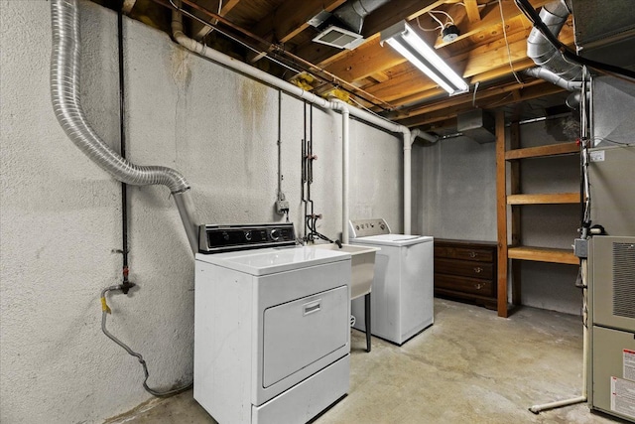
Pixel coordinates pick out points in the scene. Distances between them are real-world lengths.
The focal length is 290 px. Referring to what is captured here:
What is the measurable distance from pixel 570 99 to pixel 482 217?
178 cm

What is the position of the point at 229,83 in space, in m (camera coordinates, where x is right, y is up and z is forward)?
(-0.68, 0.98, 2.24)

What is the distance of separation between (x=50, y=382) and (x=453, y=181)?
4715mm

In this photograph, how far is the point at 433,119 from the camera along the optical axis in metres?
3.74

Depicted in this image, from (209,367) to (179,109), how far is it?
1.65m

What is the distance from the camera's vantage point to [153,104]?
1.86m

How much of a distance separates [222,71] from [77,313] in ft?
5.97

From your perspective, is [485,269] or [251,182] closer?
[251,182]

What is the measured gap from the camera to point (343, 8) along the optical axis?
1.84 metres

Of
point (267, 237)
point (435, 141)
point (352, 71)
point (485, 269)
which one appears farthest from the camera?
point (435, 141)

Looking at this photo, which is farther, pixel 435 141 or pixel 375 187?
pixel 435 141

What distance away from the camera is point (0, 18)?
139 cm

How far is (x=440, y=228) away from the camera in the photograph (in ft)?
14.9

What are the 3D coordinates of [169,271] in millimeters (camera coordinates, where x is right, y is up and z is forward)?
(-976, -392, 1916)

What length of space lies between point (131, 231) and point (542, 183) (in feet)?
14.4

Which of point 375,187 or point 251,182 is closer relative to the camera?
point 251,182

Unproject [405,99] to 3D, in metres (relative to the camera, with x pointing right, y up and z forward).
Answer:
(1.00, 1.28, 3.33)

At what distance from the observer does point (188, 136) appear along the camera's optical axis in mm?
2014

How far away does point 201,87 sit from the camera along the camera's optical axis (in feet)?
6.84

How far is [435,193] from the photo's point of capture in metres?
4.63

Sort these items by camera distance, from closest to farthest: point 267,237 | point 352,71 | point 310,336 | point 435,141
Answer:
point 310,336 < point 267,237 < point 352,71 < point 435,141

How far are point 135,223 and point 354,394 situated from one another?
178 centimetres

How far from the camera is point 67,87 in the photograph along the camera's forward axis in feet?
4.76
